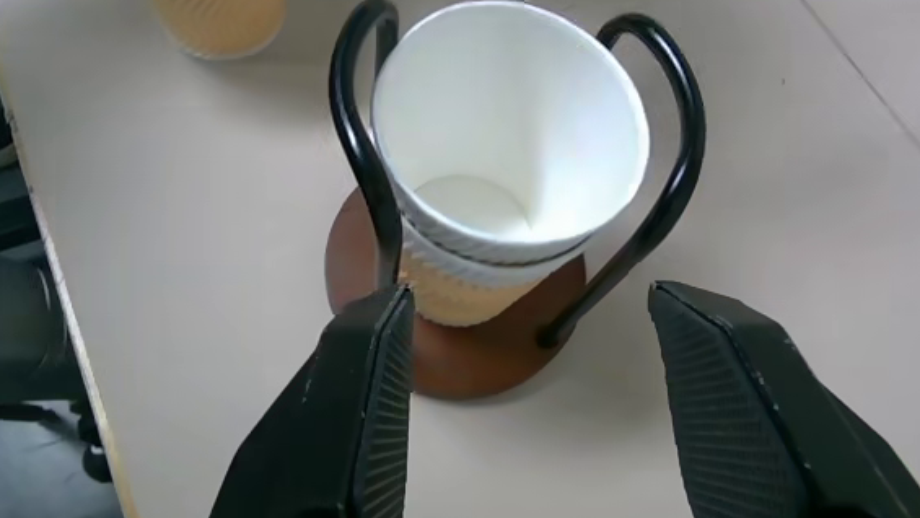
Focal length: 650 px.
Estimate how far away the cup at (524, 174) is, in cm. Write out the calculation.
Real size ≈ 8.9 cm
Endpoints: (348, 159), (693, 189)
Size in the image = √((693 − 348)² + (189 − 159)²) = 346 px
Depth = focal length × real size ÷ size in the image = 650 × 8.9 ÷ 346 = 16.7 cm
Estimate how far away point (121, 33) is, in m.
0.286
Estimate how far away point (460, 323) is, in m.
0.240
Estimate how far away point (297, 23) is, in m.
0.303
